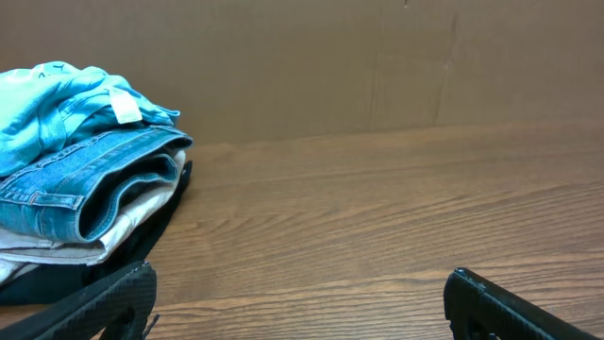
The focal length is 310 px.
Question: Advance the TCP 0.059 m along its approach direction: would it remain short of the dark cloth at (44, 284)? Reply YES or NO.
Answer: YES

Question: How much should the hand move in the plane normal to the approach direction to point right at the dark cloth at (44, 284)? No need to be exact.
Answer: Left by 0.24 m; down by 0.15 m

